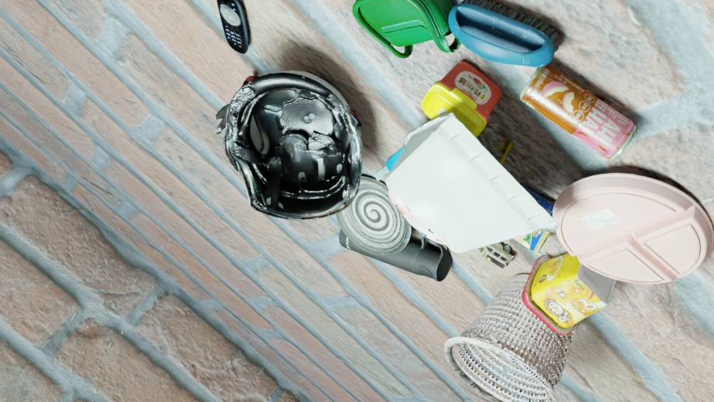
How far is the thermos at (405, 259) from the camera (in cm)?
147.9
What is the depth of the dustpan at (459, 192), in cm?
107.8
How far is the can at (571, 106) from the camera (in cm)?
91.5
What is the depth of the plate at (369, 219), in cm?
142.4
